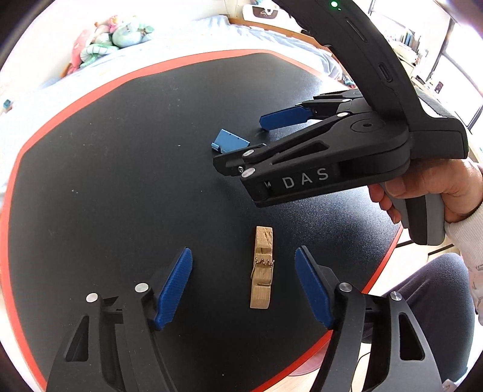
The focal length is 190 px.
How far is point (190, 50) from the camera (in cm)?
41.6
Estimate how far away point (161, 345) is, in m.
0.090
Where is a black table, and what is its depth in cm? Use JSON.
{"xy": [91, 181], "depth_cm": 14.2}
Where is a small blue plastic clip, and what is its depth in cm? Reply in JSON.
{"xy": [228, 139], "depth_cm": 16.3}
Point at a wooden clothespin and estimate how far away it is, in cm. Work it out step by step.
Pixel: (262, 268)
Edge pixels: (252, 267), (273, 268)
Span in the image = sqrt((273 - 252)^2 + (268 - 267)^2) = 21 px
Actual span: about 1.4 cm
Distance from the camera = focal length * actual span / span in the image = 190 * 1.4 / 21 = 12.7 cm
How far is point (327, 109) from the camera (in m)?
0.126
